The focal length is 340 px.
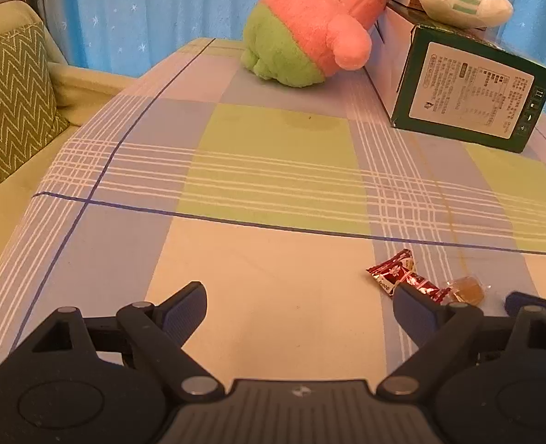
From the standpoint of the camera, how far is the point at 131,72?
3.185 ft

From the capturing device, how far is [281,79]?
1.336ft

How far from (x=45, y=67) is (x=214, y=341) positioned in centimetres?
102.1

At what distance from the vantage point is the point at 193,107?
36.2cm

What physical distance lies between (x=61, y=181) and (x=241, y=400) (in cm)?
28.2

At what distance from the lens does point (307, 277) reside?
0.728 ft

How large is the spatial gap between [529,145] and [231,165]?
1.420ft

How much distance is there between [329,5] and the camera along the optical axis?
357 mm

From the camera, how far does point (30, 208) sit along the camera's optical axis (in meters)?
0.239

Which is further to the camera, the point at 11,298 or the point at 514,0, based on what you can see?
the point at 514,0

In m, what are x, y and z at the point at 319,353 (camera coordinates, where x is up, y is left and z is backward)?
(-0.076, -0.026, -0.186)

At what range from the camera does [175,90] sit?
15.39 inches

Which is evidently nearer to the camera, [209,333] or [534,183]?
[209,333]

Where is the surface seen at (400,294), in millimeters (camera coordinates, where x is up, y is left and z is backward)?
(-29, -49, -126)

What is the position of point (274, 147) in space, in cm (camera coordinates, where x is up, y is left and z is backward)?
(7.0, -0.1, -31.9)

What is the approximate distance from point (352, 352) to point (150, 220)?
0.166 meters

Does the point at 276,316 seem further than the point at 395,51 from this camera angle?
No

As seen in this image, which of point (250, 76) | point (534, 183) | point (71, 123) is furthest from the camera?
point (71, 123)

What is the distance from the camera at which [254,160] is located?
30.4 centimetres

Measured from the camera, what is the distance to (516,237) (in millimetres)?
262

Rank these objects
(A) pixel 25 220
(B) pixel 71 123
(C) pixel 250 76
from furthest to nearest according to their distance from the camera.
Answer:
(B) pixel 71 123
(C) pixel 250 76
(A) pixel 25 220

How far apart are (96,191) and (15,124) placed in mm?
782

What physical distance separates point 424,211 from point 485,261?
69 millimetres
